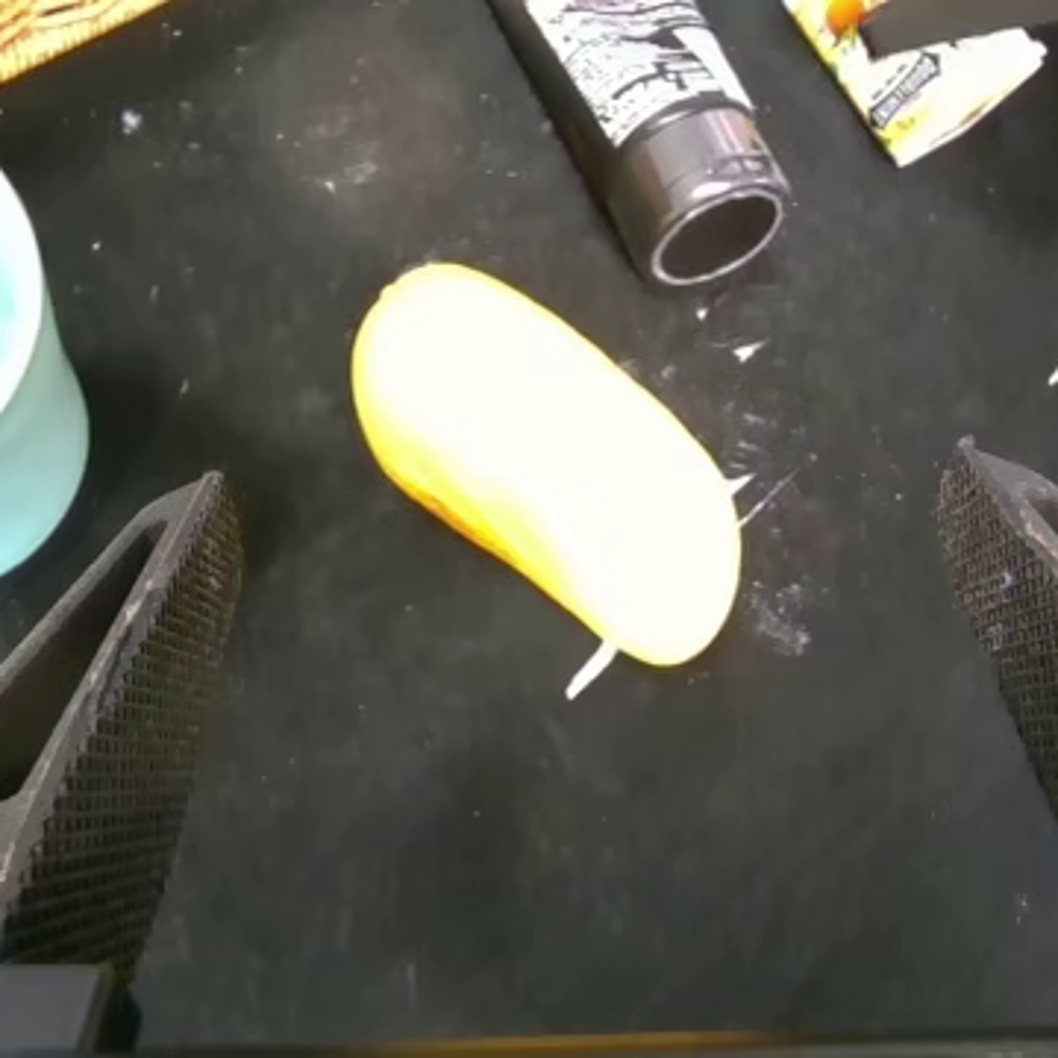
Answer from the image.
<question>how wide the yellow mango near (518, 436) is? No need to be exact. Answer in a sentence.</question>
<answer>The physical width of the yellow mango near (518, 436) comes out to 56 millimeters.</answer>
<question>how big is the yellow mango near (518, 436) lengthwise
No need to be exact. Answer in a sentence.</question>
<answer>The true length of the yellow mango near (518, 436), not its pixel size, is 115 millimeters.</answer>
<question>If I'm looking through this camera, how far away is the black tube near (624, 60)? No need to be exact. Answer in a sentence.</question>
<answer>The camera is separated from the black tube near (624, 60) by 277 millimeters.</answer>
